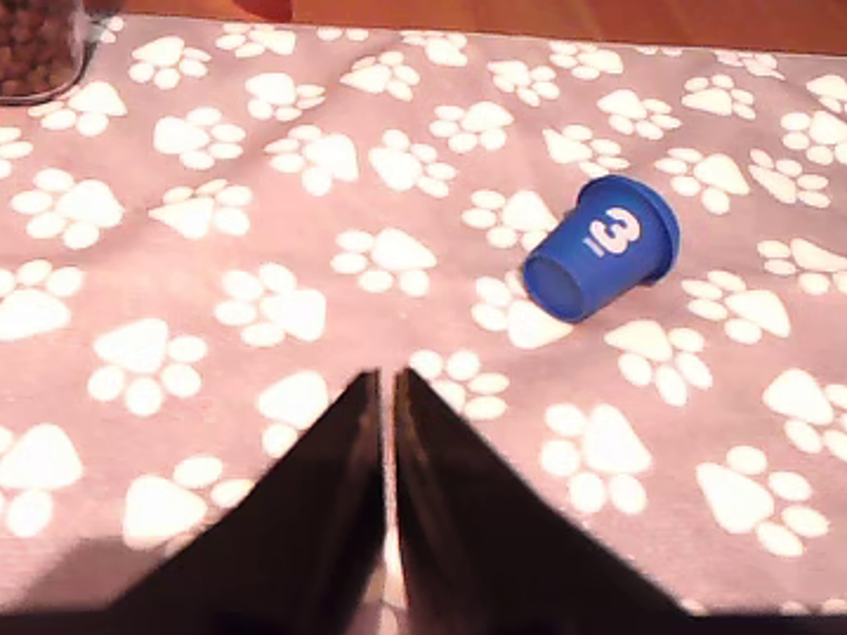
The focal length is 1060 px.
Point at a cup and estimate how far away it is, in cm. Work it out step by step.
Location: (614, 241)
Edges: (555, 318), (654, 192)
Apparent size = sqrt((654 - 555)^2 + (318 - 192)^2) = 160 px
Actual size ≈ 4.4 cm
Depth = focal length * actual size / apparent size = 1060 * 4.4 / 160 = 29.1 cm
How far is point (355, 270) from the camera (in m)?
0.298
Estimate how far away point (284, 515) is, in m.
0.091
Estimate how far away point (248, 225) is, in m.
0.306
